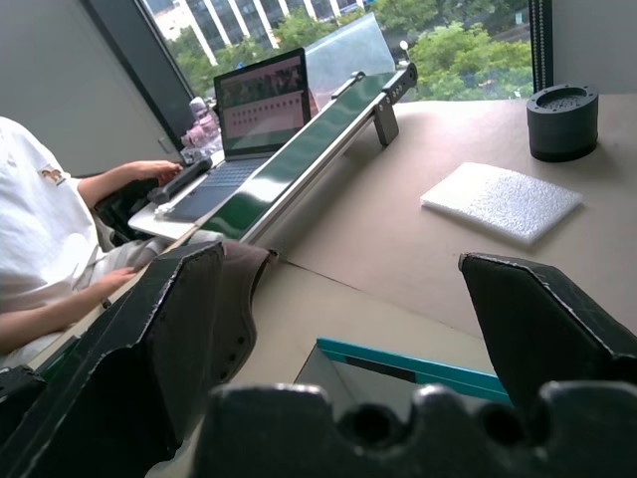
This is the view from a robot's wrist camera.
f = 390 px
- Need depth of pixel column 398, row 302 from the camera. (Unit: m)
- 0.349 m
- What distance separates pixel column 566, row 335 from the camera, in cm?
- 6.5 cm
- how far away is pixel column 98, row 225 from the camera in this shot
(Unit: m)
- 0.950 m
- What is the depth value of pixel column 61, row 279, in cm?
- 82.3 cm
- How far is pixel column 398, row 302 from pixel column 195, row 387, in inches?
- 11.6 in
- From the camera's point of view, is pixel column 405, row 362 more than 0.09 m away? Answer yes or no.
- yes
